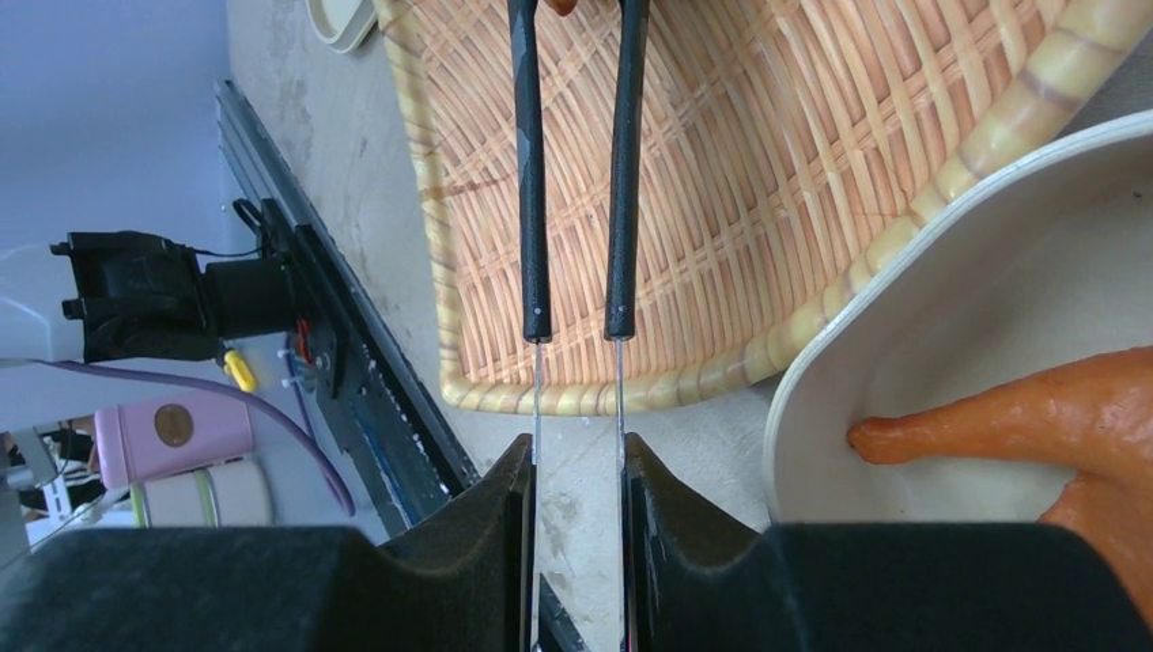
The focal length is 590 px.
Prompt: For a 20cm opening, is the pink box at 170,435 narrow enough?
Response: yes

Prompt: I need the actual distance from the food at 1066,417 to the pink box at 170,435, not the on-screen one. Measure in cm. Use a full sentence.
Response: Taking depth into account, the food at 1066,417 and the pink box at 170,435 are 85cm apart.

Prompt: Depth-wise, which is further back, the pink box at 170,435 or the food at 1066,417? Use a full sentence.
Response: Between the food at 1066,417 and the pink box at 170,435, the one that lies farther from the camera is the pink box.

